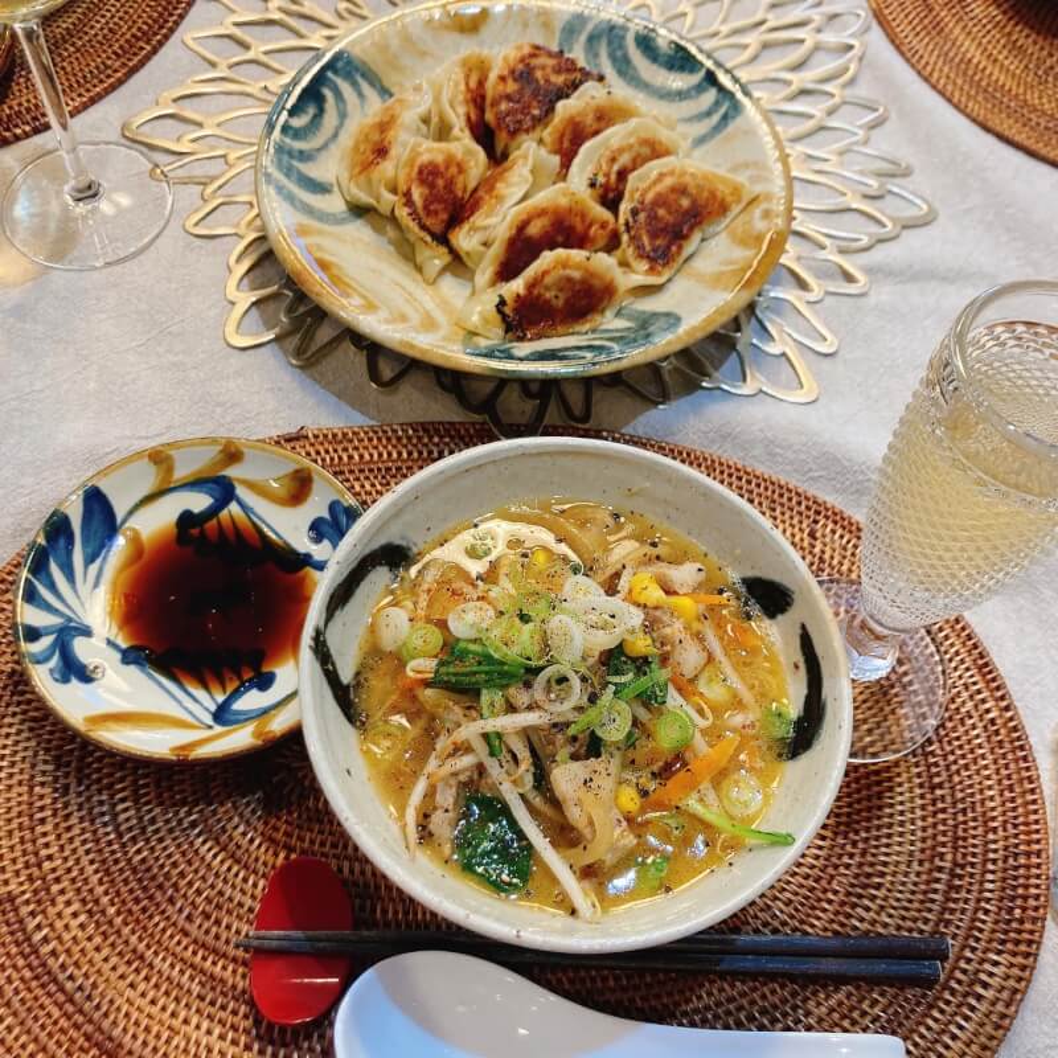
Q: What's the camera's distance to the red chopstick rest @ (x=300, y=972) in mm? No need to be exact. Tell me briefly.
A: 461 mm from the camera.
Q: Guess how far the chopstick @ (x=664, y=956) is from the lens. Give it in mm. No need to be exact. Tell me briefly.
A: I'd estimate 461 mm.
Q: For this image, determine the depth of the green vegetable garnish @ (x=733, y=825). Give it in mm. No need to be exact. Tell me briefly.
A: Looks like 452 mm.
